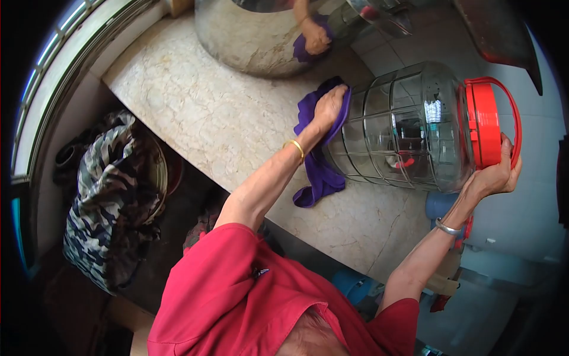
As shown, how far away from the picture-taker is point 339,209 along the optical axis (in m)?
0.508

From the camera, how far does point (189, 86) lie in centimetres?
30.9

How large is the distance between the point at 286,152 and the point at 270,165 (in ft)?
0.123

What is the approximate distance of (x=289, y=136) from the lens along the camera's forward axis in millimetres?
419

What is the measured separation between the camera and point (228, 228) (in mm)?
226

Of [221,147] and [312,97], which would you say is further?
[312,97]

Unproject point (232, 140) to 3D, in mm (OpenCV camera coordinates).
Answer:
(-125, -86, 367)

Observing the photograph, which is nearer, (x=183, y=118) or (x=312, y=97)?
(x=183, y=118)

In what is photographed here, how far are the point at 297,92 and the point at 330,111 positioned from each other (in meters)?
0.129

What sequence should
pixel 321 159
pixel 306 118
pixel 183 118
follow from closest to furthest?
1. pixel 183 118
2. pixel 306 118
3. pixel 321 159

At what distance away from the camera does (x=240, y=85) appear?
357 millimetres

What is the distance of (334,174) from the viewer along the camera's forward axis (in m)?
0.456

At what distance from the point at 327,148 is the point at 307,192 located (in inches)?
4.47

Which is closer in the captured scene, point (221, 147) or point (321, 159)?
point (221, 147)

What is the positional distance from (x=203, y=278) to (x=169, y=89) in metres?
0.369

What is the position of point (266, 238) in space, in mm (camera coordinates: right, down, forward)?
(-62, 135, 423)

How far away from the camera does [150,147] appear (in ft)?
1.298

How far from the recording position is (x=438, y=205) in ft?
2.361

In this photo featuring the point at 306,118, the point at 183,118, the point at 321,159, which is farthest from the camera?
the point at 321,159

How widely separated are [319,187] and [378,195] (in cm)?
26.8

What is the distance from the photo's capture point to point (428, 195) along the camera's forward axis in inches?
29.86

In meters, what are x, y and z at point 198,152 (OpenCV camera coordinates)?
(-0.191, -0.061, 0.337)

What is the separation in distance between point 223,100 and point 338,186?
347 mm
